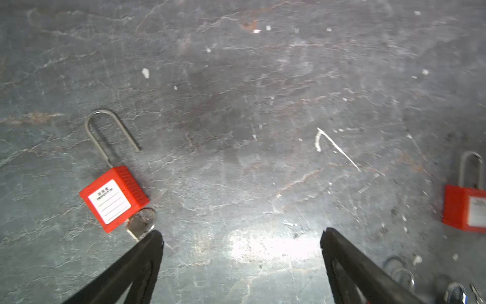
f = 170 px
With respect to the fingers, the padlock at (115,197) is located on the left.
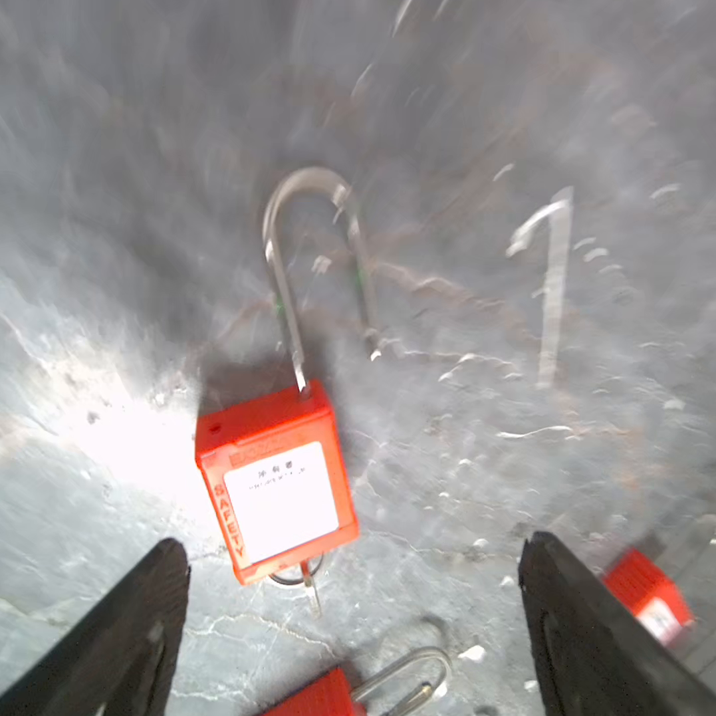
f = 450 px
With respect to the fingers, the padlock at (323,710) is located on the left.
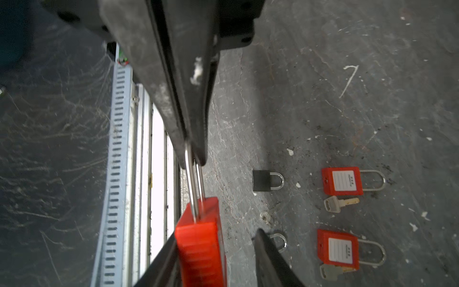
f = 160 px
With respect to the fingers, the key at (333,203) is located on the right.
